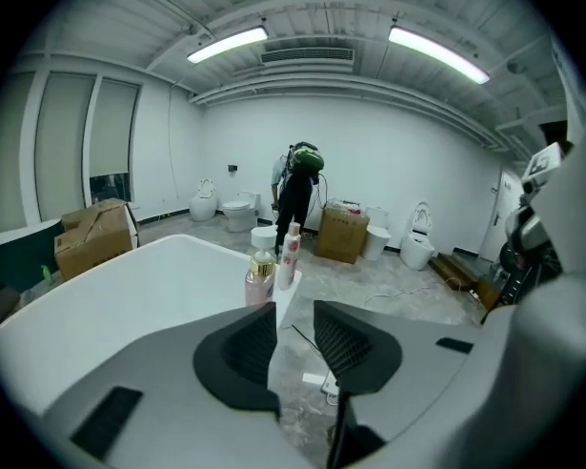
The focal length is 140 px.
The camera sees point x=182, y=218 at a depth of 8.0ft.
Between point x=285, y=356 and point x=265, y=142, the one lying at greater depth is point x=265, y=142.
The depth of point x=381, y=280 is 5.0ft.
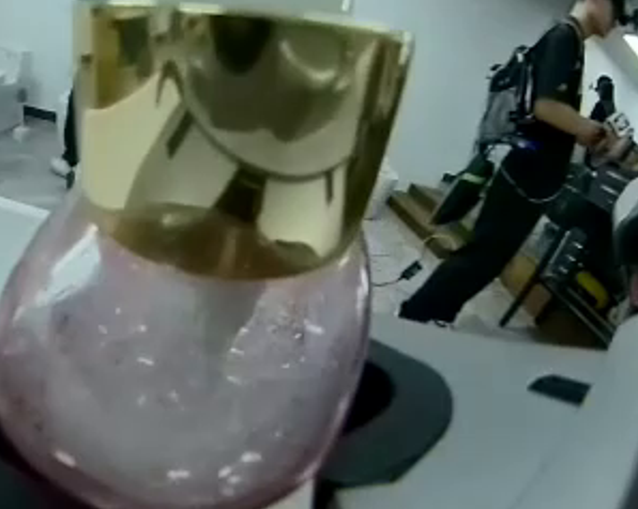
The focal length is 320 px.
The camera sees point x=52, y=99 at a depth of 5.4ft.
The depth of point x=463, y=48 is 8.7ft.
